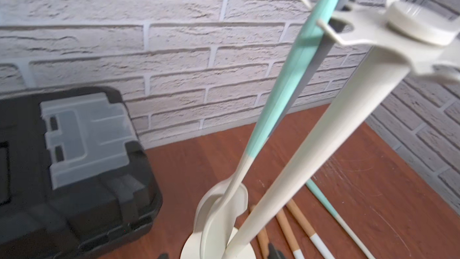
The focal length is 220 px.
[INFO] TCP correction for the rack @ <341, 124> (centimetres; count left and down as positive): (-6.6, -3.7)
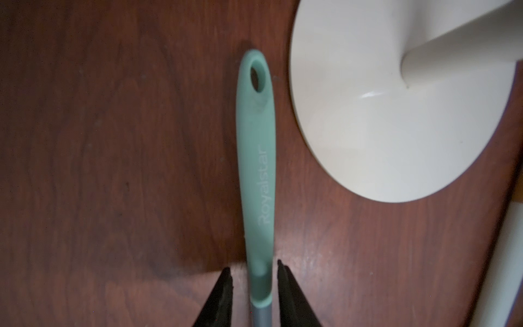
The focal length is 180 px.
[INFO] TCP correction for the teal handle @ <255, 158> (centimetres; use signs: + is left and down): (+0.1, -5.3)
